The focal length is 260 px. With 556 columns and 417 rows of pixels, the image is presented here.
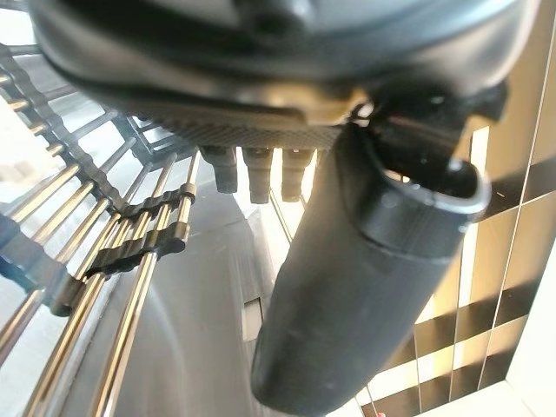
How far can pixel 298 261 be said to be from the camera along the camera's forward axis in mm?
61

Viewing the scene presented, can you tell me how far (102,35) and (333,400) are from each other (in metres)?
0.095

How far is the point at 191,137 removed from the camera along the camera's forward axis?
73 millimetres

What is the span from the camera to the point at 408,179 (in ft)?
0.192

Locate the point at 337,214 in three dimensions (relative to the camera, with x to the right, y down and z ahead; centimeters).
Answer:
(0.9, -0.1, 5.1)

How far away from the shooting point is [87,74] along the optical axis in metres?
0.048

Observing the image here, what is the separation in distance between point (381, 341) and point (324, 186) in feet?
0.125

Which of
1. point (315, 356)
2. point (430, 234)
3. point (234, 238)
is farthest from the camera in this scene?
point (234, 238)

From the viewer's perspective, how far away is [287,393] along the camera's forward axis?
0.076 metres

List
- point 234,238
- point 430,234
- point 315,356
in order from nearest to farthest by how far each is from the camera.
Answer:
point 430,234
point 315,356
point 234,238

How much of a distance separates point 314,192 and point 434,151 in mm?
26

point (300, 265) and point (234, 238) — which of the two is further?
point (234, 238)

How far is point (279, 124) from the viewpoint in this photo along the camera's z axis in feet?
0.209

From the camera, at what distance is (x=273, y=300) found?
0.235 ft

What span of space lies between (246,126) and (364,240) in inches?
1.57

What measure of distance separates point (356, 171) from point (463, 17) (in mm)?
30

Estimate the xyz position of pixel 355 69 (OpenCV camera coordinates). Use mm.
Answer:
(12, -28, 49)

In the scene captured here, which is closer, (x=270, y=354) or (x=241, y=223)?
(x=270, y=354)

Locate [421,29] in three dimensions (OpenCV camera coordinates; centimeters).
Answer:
(2.2, -3.2, 4.4)

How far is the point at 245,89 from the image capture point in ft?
0.167

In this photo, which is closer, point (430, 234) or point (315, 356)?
point (430, 234)

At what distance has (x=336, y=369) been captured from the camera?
68 millimetres
